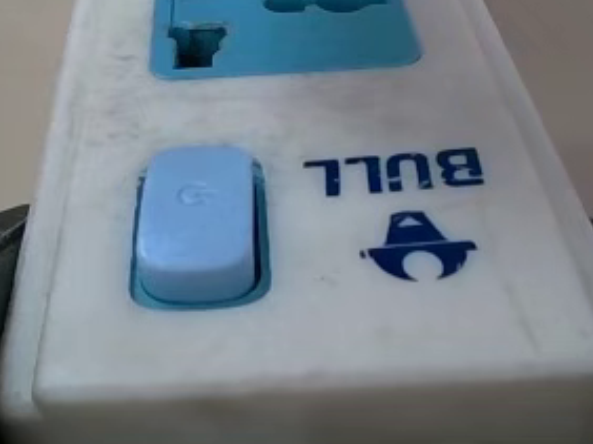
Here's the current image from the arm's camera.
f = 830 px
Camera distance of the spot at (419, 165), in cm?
8 cm.
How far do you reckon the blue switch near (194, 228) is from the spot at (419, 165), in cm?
2 cm.
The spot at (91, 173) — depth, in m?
0.08 m.
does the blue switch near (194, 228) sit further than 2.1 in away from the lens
Yes.
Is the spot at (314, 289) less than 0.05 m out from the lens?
No.
